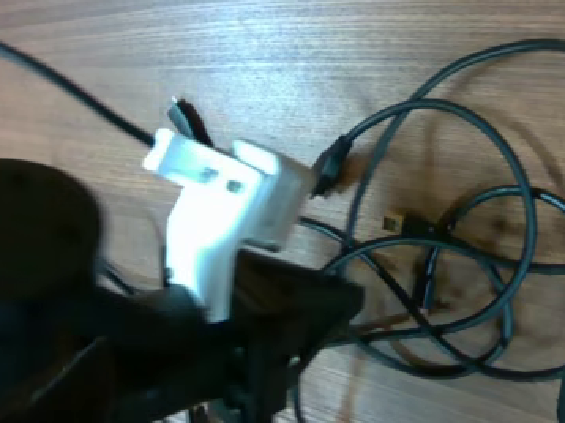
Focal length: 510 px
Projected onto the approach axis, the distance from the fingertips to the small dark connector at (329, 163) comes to 226mm.
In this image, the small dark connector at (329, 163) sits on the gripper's left.
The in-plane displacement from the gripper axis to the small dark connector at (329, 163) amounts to 11mm left and 48mm down.
